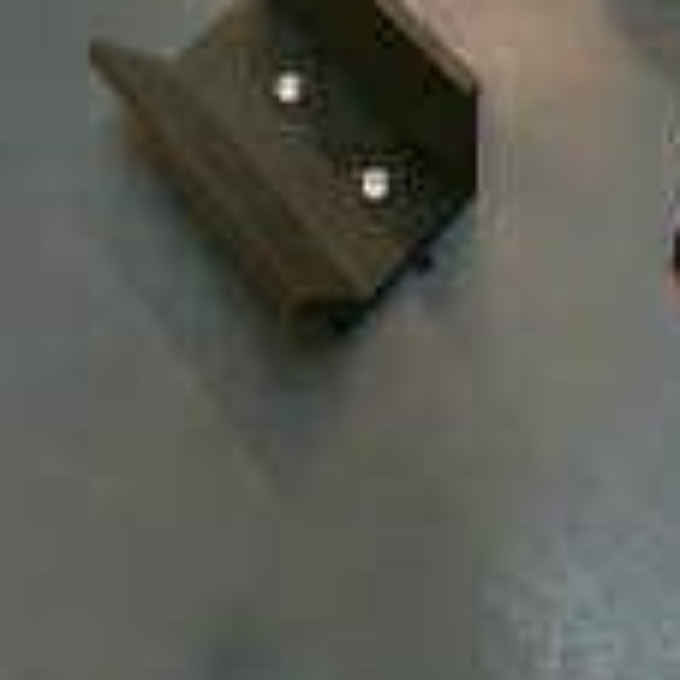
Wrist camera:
- Report the depth value at the point at 116,360. Use millimetres.
- From the viewpoint of this photo, the point at 116,360 is 342 mm away.
- Of the point at 551,193 and the point at 605,539, which lies nearer to the camera?
- Checking the point at 551,193 against the point at 605,539, the one with less depth is the point at 605,539.
- In three-dimensional space, how far apart are the point at 551,193 and the point at 611,265 in millimetres?
- The distance separating the point at 551,193 and the point at 611,265 is roughly 32 mm.
- Of the two, the point at 617,498 and the point at 193,223, which one is farther back?
- Seen from the camera, of the point at 617,498 and the point at 193,223 the further one is the point at 193,223.
- Along the viewing direction, how far away is the dark fixture located at 295,122 in millimetres?
- Measured from the camera, the dark fixture located at 295,122 is 367 mm away.
- How far from the point at 193,223 is the dark fixture located at 295,122 in millimetres?
- The dark fixture located at 295,122 and the point at 193,223 are 49 mm apart.
- Estimate the camera's range to the point at 44,432. Use millimetres.
- Along the camera's viewing axis, the point at 44,432 is 335 mm out.
